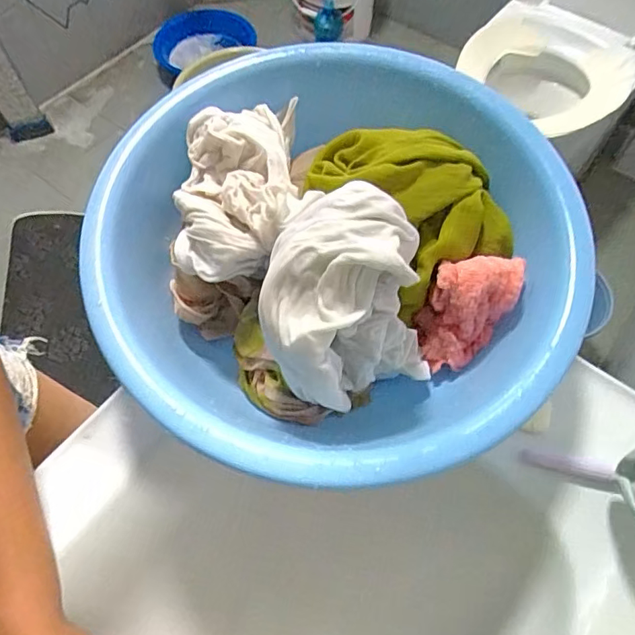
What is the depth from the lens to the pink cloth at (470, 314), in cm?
37.4
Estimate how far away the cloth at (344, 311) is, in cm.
33.6
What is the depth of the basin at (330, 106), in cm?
37.1
